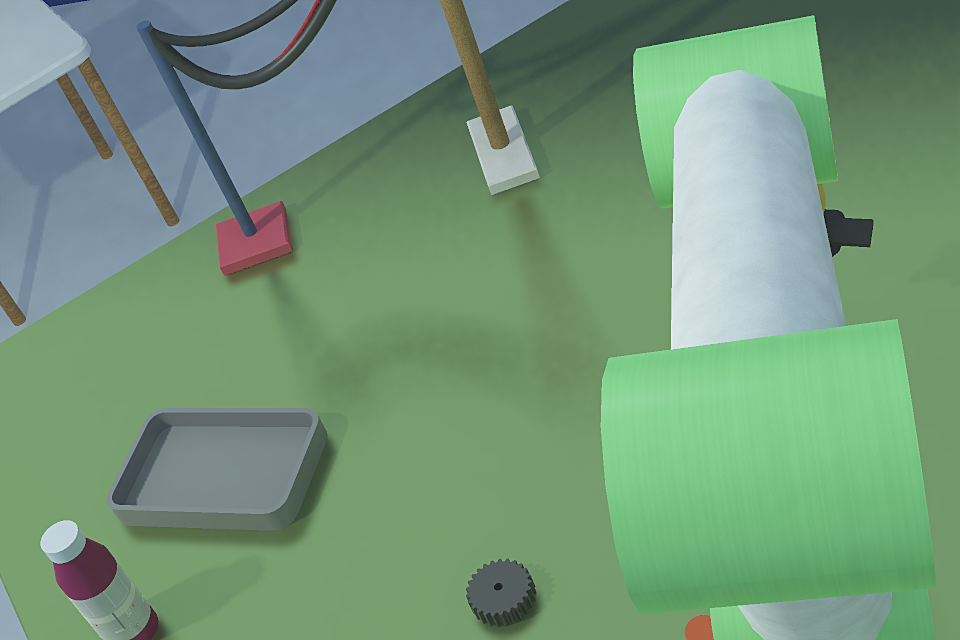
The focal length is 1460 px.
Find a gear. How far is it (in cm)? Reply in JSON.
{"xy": [501, 592], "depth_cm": 107.6}
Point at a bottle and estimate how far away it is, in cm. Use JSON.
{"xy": [98, 585], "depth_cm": 110.1}
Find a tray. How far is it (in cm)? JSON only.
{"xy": [219, 468], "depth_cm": 126.9}
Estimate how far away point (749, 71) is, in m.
0.871
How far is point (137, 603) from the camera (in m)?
1.140
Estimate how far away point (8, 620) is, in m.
2.451
